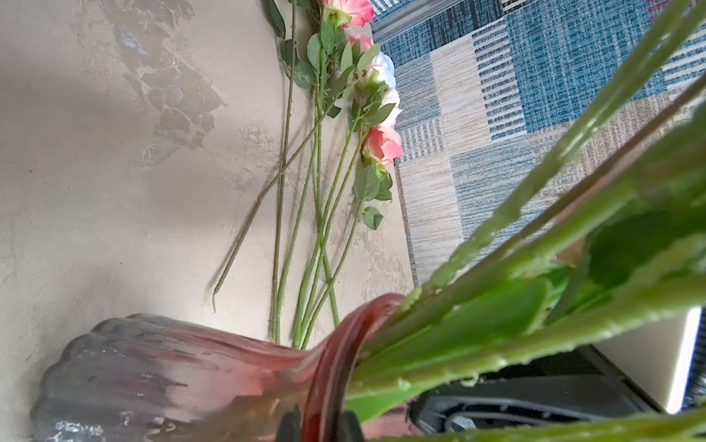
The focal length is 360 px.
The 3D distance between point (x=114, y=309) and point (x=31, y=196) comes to three inches.
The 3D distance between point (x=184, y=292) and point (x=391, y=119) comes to eighteen inches.
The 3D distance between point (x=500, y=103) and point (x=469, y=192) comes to seven inches.
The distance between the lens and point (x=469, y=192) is twenty-nine inches.
